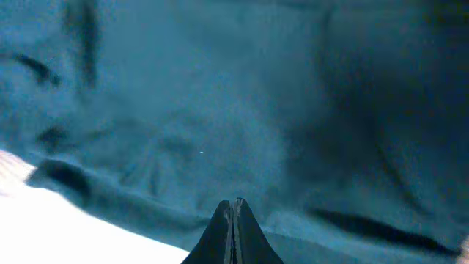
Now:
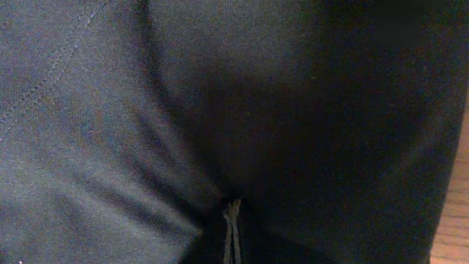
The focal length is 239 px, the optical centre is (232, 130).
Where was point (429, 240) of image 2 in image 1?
out of view
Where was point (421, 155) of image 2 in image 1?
out of view
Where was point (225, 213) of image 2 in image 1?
on the gripper
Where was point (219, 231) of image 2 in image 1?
on the gripper
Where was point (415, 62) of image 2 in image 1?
out of view
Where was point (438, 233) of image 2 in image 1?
out of view
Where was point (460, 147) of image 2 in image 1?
out of view
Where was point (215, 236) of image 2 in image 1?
on the gripper
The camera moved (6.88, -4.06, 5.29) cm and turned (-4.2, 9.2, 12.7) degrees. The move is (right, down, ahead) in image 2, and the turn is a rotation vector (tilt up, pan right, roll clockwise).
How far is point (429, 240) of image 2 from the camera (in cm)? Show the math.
Match in image 1: out of view, so can't triangulate
Depth: about 9.2 cm
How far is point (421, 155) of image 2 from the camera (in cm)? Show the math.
Match in image 1: out of view, so can't triangulate
Depth: about 8.6 cm
